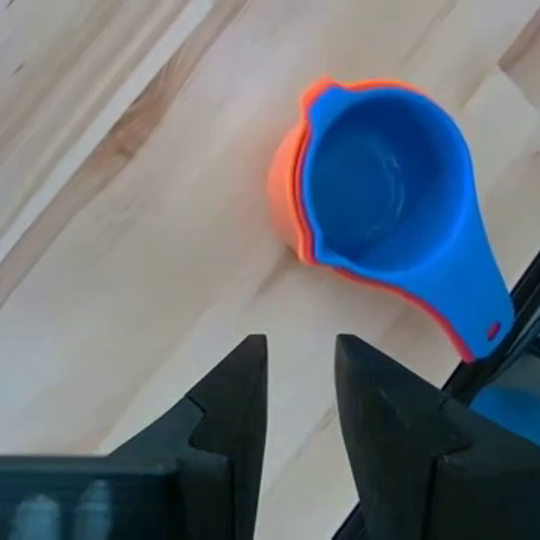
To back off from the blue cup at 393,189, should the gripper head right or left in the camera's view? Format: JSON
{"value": "left"}

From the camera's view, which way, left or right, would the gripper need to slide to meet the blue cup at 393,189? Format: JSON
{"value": "right"}

